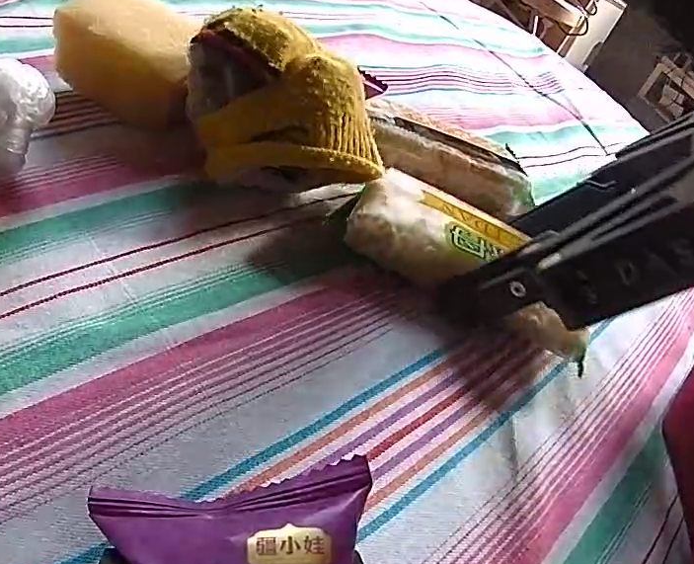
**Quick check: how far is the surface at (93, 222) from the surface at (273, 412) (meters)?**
around 0.087 meters

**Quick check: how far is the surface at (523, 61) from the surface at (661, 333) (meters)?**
around 0.381 meters

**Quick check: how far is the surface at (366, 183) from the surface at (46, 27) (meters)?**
around 0.192 meters

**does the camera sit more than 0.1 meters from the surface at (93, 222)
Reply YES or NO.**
YES

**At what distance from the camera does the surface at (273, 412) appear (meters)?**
around 0.159 meters

